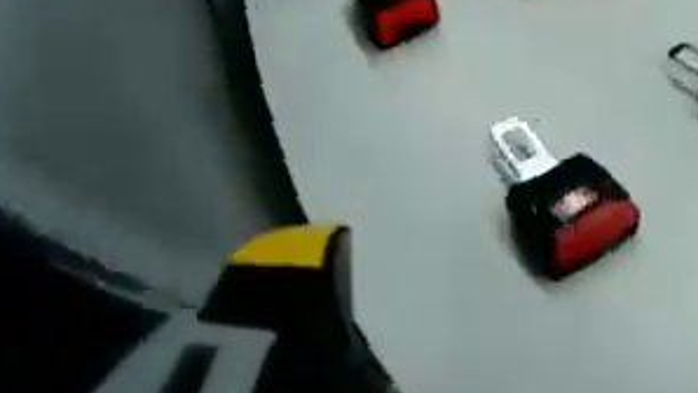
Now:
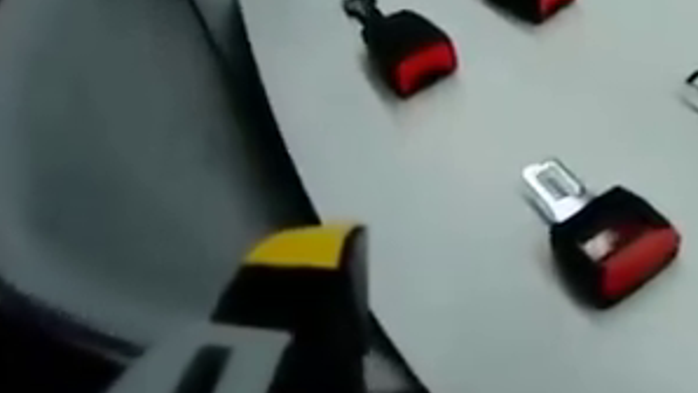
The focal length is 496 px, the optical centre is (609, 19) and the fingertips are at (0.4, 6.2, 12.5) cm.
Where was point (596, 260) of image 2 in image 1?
[552, 228]
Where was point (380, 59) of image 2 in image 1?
[364, 10]
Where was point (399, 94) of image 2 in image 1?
[379, 46]
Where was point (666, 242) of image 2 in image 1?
[624, 215]
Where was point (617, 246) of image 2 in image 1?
[574, 216]
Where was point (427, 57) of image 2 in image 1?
[409, 9]
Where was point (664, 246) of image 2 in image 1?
[621, 220]
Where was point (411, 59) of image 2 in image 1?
[393, 10]
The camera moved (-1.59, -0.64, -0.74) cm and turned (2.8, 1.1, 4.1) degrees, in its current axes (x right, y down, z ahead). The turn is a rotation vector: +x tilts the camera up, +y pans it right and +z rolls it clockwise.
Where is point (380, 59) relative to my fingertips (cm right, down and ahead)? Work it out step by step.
Match in image 1: (364, 10)
Lens distortion: too large to triangulate
Depth: about 30.9 cm
Right of the camera: about -15.5 cm
Down from the camera: about 2.7 cm
Offset = (right, down, depth) - fingertips = (-15.5, 2.7, 30.9) - (0.4, 6.2, 12.5) = (-15.9, -3.5, 18.4) cm
Would closing now pinch that exact spot? no
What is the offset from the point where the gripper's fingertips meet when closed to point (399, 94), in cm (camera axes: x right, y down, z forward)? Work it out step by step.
Match in image 1: (379, 46)
Lens distortion: too large to triangulate
Depth: about 30.7 cm
Right of the camera: about -14.0 cm
Down from the camera: about 5.0 cm
Offset = (right, down, depth) - fingertips = (-14.0, 5.0, 30.7) - (0.4, 6.2, 12.5) = (-14.4, -1.2, 18.2) cm
Would closing now pinch that exact spot? no
